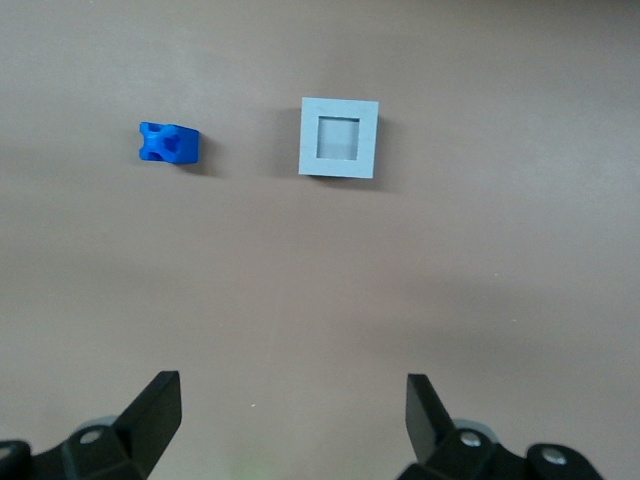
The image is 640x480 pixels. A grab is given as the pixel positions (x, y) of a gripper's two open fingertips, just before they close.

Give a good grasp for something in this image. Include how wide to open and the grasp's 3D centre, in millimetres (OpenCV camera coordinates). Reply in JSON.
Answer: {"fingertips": [[162, 114], [167, 170]], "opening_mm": 69, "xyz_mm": [-202, -124, 485]}

